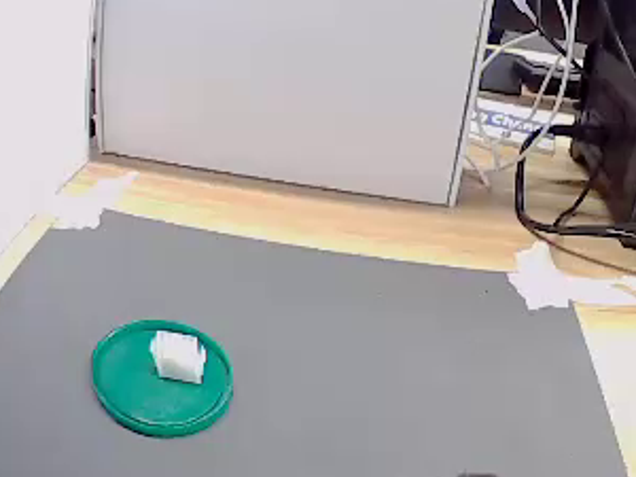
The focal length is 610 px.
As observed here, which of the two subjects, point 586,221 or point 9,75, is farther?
point 586,221

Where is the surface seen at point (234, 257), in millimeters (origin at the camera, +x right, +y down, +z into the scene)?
(-58, 14, 403)

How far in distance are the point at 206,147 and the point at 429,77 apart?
199mm

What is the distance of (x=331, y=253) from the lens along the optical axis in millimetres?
418

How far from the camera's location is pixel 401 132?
1.516 feet

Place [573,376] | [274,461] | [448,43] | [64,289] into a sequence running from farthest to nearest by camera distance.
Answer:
[448,43], [64,289], [573,376], [274,461]

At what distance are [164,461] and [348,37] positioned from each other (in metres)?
0.332

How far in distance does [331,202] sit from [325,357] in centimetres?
18.7

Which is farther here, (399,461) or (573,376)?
(573,376)

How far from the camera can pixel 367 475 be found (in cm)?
24.8

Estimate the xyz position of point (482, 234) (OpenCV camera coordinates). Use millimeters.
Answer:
(125, -3, 452)

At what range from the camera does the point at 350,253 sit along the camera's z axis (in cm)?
41.9

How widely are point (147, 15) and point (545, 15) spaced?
0.382 meters

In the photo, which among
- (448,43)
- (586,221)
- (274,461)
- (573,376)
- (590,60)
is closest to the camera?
(274,461)

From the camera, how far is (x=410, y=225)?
457 mm

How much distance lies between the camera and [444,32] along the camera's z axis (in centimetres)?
41.2

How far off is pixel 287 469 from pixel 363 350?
0.102m

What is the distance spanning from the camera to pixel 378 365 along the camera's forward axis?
12.51 inches

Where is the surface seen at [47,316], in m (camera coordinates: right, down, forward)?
(-0.181, 0.058, 0.318)

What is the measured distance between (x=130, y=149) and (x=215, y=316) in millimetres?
246

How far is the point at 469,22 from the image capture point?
404 millimetres

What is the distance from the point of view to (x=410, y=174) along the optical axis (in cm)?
48.0
